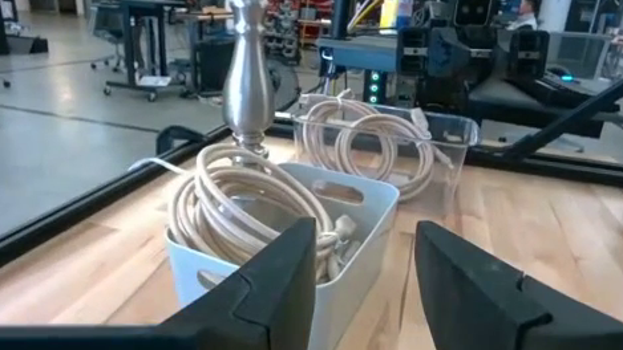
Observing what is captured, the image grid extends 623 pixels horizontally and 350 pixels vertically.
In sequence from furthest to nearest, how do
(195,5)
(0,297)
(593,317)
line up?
(195,5) → (0,297) → (593,317)

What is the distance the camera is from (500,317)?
63mm

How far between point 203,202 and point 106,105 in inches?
168.93

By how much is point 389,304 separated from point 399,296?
0.051 feet

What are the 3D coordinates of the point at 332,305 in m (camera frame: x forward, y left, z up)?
(0.288, -0.014, -0.087)

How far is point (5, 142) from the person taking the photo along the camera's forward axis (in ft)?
10.154

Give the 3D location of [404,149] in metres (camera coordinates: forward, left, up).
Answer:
(0.568, -0.124, 0.035)

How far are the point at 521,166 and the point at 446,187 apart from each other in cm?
27.0

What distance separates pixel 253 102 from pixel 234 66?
1.65 inches

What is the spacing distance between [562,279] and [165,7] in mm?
4784

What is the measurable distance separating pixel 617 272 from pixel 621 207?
0.220 m

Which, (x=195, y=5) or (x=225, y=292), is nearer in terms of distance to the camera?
(x=225, y=292)

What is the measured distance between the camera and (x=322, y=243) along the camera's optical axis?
13.99 inches

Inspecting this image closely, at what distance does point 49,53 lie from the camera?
5848 millimetres

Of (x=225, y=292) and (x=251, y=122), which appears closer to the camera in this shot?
(x=225, y=292)

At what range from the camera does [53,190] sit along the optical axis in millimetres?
2487

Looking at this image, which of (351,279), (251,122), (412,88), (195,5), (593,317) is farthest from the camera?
(195,5)

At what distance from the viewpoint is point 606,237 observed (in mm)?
528

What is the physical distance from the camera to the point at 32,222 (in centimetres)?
43.9

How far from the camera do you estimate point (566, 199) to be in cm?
64.0

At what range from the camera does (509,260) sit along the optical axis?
0.465 m

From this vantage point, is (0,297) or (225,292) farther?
(0,297)

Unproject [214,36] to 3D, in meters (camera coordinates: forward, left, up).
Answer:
(4.850, 1.091, 1.567)
